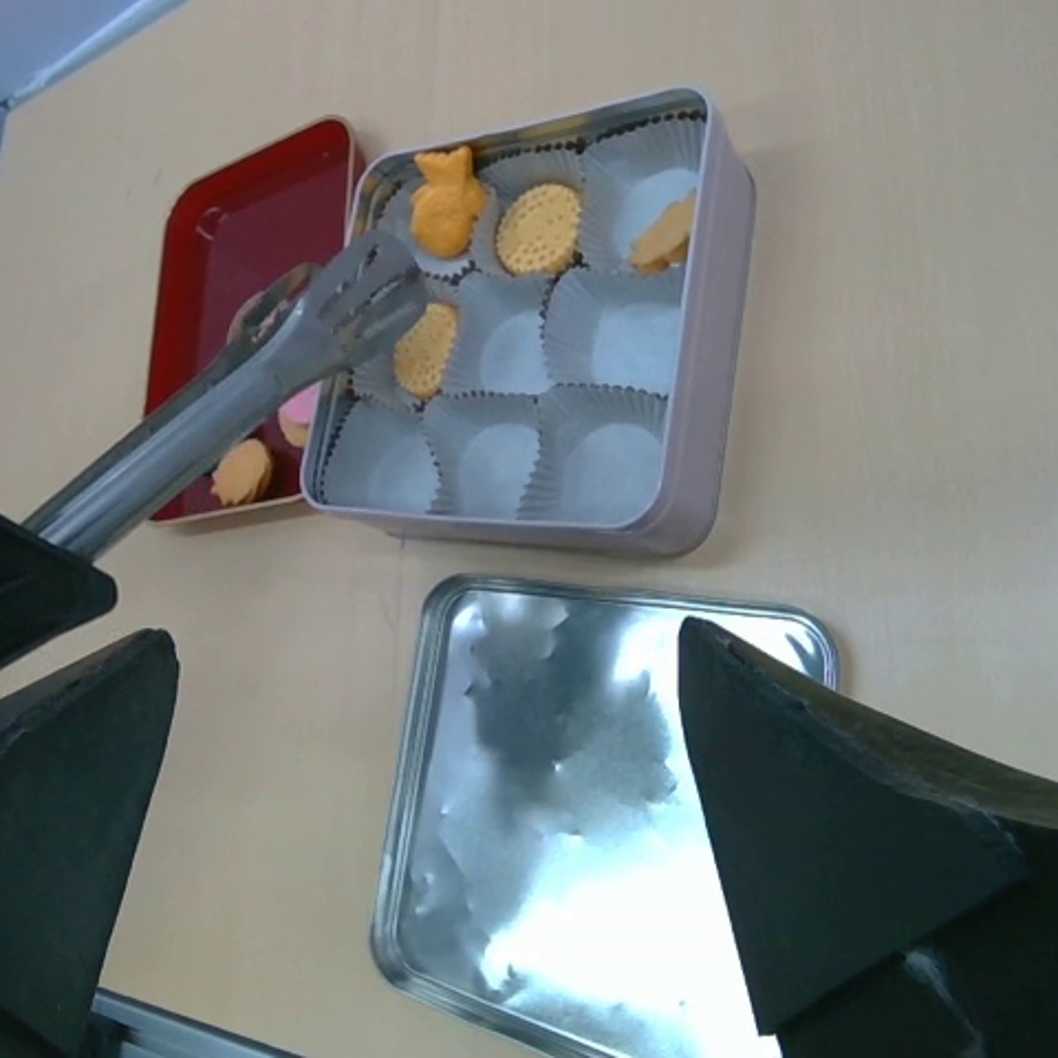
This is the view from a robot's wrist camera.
[request] To pick up the orange flower cookie at pixel (446, 203), how wide is it across? Measure in centimetres. No need to be exact. Format: JSON
[reply] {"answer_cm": 4}
[request] Along the viewing direction, how far away is the white fluted paper cup at pixel (613, 320)? Measure in centimetres. No need to be exact. Format: JSON
[reply] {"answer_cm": 39}
